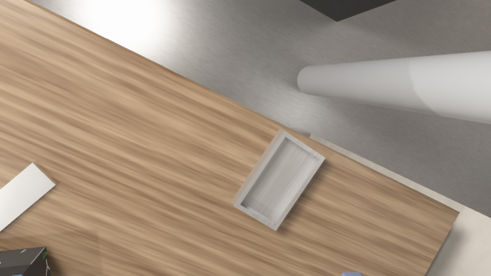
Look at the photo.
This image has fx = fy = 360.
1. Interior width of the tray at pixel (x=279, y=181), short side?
40 mm
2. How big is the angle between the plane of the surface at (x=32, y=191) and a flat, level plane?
0°
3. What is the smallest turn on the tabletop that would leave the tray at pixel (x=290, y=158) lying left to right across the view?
56°
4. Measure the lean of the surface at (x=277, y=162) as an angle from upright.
90°
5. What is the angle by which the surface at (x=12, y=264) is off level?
90°
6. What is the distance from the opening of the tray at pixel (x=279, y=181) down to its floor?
11 mm
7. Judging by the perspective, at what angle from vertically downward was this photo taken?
13°
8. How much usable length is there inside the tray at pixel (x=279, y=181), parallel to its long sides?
75 mm
